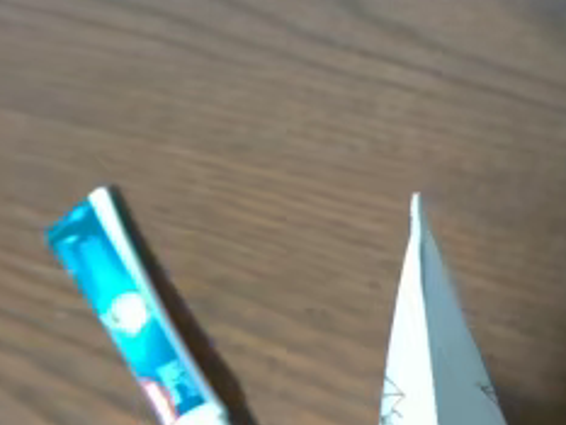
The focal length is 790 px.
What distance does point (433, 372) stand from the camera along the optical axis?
89 millimetres

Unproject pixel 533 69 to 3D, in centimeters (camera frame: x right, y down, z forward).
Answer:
(11.4, -6.6, 35.0)

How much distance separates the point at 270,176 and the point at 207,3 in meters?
0.109

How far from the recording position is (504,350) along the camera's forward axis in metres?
0.295

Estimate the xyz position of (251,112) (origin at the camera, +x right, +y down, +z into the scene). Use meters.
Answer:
(-0.013, -0.046, 0.380)

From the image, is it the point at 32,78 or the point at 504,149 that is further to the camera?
the point at 32,78

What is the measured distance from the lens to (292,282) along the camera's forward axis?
0.334 m

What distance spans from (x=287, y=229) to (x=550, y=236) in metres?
0.112

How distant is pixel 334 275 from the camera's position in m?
0.330

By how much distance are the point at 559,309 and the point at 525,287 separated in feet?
0.054

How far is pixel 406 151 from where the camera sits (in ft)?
1.141

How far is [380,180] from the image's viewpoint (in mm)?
345

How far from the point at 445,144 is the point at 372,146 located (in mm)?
33

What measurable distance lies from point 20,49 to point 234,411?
0.228 meters

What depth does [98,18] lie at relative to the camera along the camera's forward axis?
17.02 inches

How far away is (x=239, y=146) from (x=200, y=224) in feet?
0.135

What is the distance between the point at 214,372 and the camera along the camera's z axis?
0.325m

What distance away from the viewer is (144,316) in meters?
0.323

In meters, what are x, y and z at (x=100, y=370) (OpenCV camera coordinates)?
(-0.073, 0.065, 0.339)
